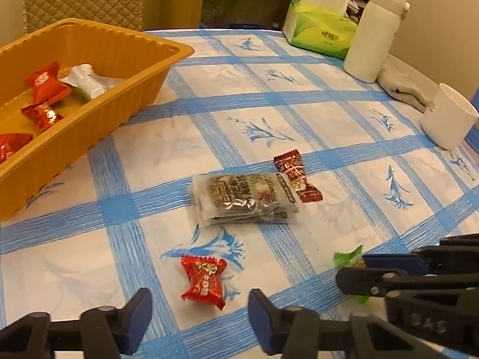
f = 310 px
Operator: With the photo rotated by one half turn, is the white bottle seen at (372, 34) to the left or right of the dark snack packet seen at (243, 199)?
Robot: left
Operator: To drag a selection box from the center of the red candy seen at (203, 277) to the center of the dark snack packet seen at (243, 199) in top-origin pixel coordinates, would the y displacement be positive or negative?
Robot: negative
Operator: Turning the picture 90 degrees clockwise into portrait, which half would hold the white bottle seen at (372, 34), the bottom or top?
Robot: bottom
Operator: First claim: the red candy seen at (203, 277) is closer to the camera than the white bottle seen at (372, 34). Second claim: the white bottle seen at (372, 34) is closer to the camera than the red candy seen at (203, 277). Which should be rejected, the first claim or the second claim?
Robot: the second claim
